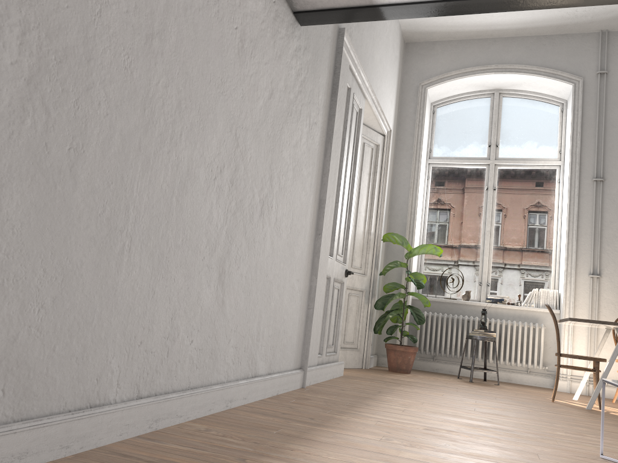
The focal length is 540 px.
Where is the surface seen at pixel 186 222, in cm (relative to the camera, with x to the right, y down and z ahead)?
(-55, -6, 241)

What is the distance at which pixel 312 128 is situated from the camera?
13.0 ft

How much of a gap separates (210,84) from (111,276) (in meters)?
1.07

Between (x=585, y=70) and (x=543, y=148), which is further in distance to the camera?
(x=543, y=148)

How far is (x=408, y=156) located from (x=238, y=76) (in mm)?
4707

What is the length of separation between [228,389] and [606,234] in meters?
5.27

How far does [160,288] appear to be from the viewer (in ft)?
7.38

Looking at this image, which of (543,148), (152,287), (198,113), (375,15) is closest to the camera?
(152,287)

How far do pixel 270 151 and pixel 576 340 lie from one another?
4.75m

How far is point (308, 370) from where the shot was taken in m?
4.14

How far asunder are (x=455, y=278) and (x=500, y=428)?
4.09m

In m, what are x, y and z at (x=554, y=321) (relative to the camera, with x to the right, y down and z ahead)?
(2.33, 0.81, 5.08)

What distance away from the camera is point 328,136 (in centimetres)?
432

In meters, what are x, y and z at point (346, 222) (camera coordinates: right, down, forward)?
(0.36, -0.13, 5.18)

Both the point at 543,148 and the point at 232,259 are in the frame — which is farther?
the point at 543,148

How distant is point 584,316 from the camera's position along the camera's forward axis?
6199mm

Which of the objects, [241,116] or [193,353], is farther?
[241,116]

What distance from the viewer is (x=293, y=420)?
2.77 metres

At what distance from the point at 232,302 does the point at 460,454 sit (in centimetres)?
136

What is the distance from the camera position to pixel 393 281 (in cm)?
695

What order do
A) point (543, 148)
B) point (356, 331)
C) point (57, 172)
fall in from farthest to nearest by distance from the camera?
1. point (543, 148)
2. point (356, 331)
3. point (57, 172)

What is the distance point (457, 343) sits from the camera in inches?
262

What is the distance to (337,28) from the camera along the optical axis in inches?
174
